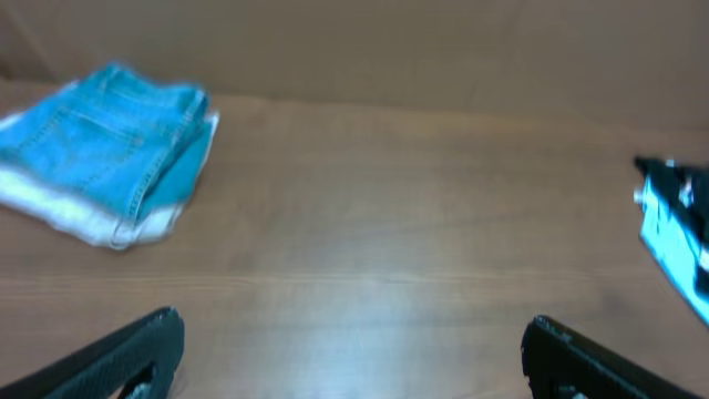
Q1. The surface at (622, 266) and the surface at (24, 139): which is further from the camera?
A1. Looks like the surface at (622, 266).

